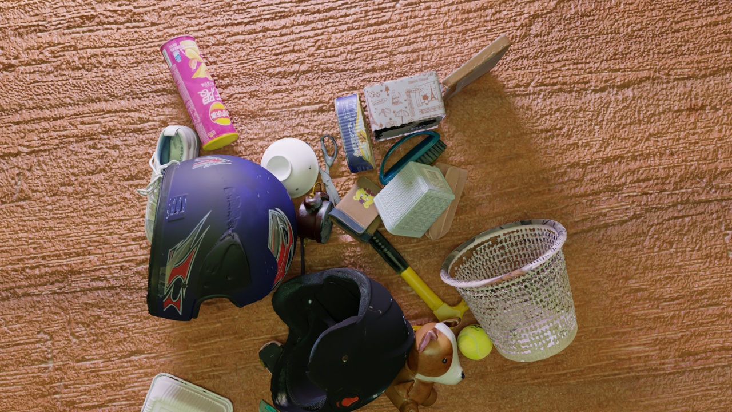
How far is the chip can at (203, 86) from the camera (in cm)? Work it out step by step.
Edge pixels: (175, 36), (222, 146)
Real size parallel to the image plane: about 23.0 cm
Apparent size = sqrt((222 - 175)^2 + (146 - 36)^2) = 120 px
Focal length: about 520 px
Distance from the camera = focal length * real size / apparent size = 520 * 23.0 / 120 = 99.7 cm
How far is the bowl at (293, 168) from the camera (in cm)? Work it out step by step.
Edge pixels: (270, 144), (311, 189)
Real size parallel to the image plane: about 11.5 cm
Apparent size = sqrt((311 - 270)^2 + (189 - 144)^2) = 61 px
Distance from the camera = focal length * real size / apparent size = 520 * 11.5 / 61 = 98.0 cm
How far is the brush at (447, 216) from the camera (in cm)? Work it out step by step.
Edge pixels: (449, 164), (438, 239)
Real size parallel to the image plane: about 14.2 cm
Apparent size = sqrt((449 - 438)^2 + (239 - 164)^2) = 76 px
Distance from the camera = focal length * real size / apparent size = 520 * 14.2 / 76 = 97.2 cm
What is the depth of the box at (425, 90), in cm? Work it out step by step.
Edge pixels: (365, 99), (511, 43)
Real size parallel to the image plane: about 27.9 cm
Apparent size = sqrt((511 - 365)^2 + (99 - 43)^2) = 156 px
Distance from the camera = focal length * real size / apparent size = 520 * 27.9 / 156 = 93.0 cm
